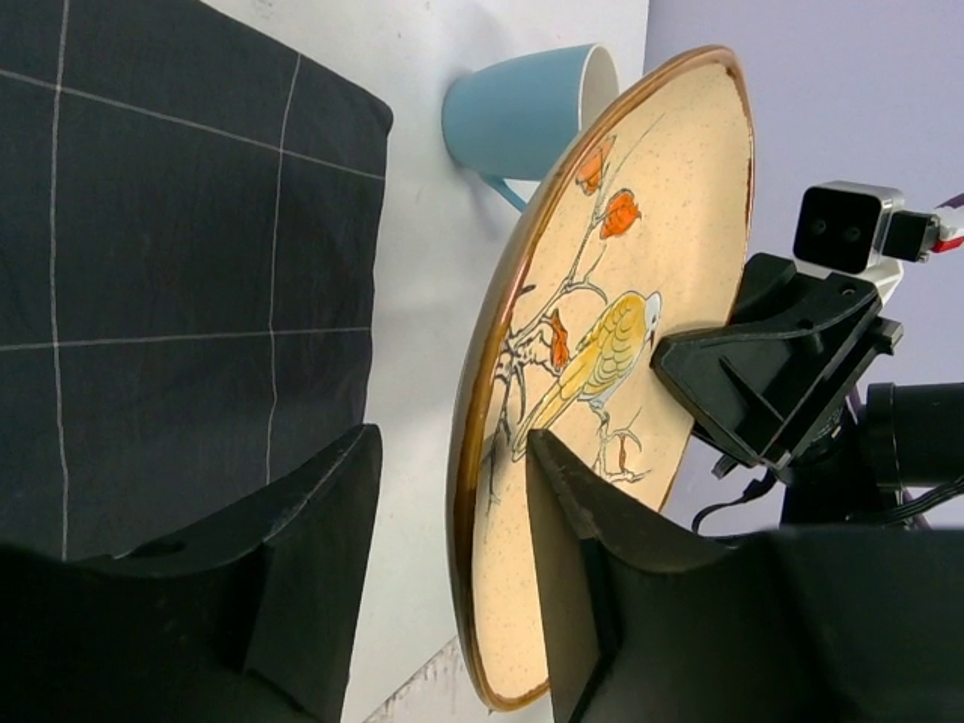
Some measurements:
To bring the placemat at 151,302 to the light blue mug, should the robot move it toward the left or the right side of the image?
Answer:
Right.
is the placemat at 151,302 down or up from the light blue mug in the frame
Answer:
Down.
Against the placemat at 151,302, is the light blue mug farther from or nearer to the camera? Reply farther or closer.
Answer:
Farther.
